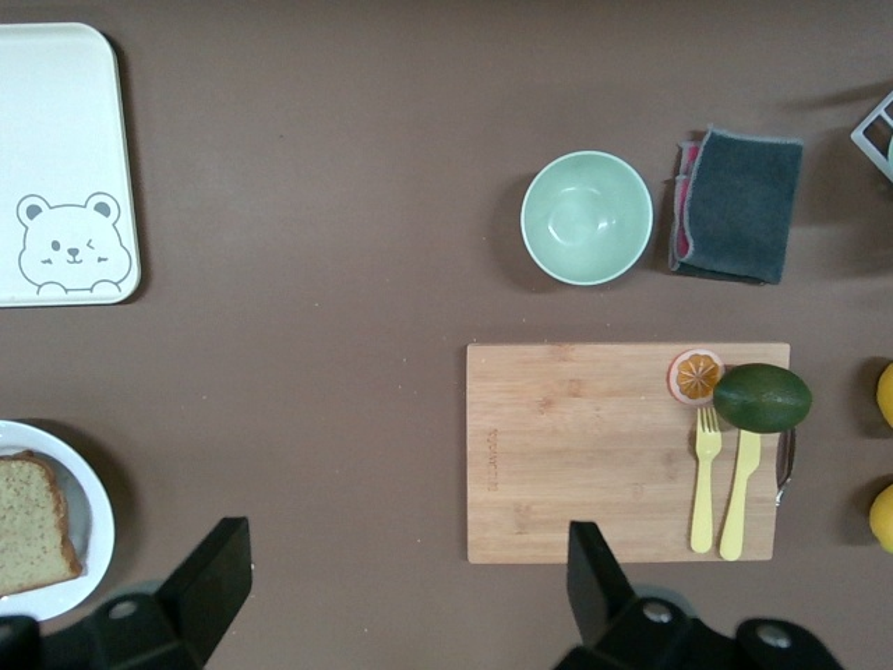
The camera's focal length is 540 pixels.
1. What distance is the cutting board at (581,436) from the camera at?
From the lens, the cutting board at (581,436) is about 0.558 m away.
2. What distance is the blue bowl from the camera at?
From the lens, the blue bowl is about 0.528 m away.
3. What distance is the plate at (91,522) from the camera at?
From the lens, the plate at (91,522) is about 0.572 m away.
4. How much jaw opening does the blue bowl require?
The true width of the blue bowl is 0.119 m.
